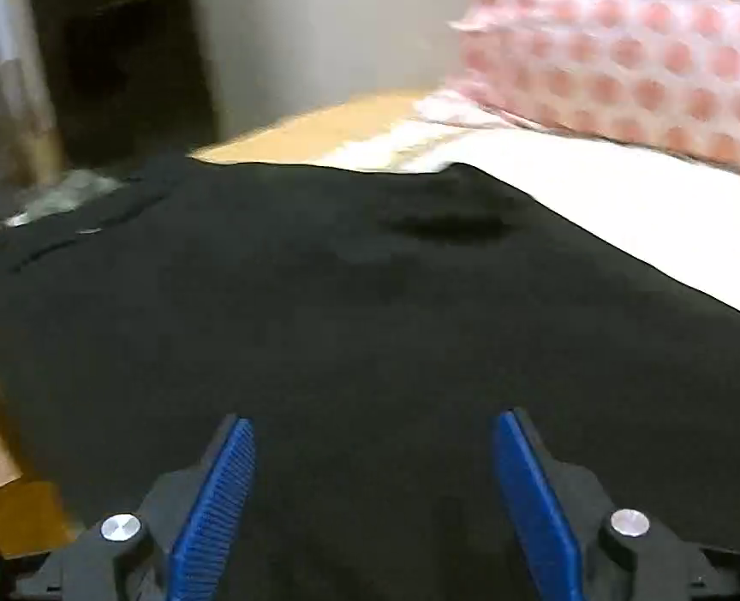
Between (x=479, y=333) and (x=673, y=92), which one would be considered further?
(x=673, y=92)

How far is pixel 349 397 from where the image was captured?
0.184 meters

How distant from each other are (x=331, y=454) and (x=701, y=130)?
14.38 inches

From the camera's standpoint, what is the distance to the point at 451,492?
14.6 cm

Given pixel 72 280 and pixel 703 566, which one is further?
pixel 72 280

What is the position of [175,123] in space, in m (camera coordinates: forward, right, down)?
(0.889, -0.357, -0.322)

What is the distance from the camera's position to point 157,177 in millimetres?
394

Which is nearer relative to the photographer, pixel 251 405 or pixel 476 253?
pixel 251 405

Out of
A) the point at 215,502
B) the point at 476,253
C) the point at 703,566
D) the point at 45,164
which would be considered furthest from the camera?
the point at 45,164

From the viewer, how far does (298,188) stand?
340mm

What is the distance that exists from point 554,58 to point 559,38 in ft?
0.061

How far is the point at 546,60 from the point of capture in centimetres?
41.1

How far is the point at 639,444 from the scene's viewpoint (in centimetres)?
14.7

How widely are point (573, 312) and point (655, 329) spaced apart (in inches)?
1.39

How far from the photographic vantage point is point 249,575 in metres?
0.129

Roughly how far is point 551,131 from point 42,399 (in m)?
0.437

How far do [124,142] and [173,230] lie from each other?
96.3 centimetres

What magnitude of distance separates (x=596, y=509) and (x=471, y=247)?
18.4 centimetres

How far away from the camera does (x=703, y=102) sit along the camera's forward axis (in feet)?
1.072

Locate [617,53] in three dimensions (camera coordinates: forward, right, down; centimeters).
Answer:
(36.4, 20.0, -20.0)

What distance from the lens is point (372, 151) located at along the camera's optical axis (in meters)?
0.450

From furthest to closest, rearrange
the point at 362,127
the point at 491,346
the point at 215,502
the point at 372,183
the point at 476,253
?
1. the point at 362,127
2. the point at 372,183
3. the point at 476,253
4. the point at 491,346
5. the point at 215,502

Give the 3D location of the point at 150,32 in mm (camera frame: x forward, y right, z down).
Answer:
(814, -399, -484)
